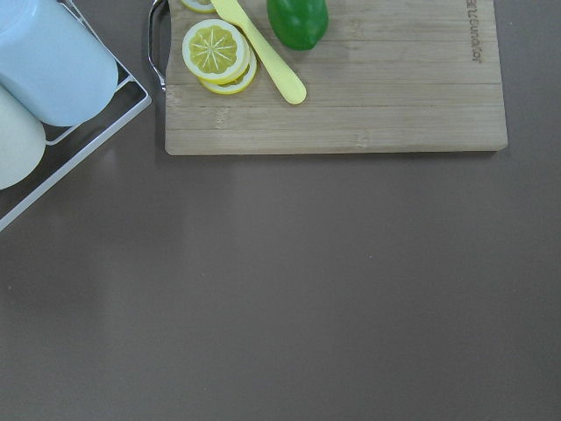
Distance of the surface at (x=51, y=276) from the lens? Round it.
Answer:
38 cm.
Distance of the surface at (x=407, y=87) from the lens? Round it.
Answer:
40 cm.
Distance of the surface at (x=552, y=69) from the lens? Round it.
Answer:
42 cm.
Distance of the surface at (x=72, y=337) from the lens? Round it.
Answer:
37 cm.
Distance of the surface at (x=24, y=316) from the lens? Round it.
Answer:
37 cm.
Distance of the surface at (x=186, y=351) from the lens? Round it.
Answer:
37 cm.
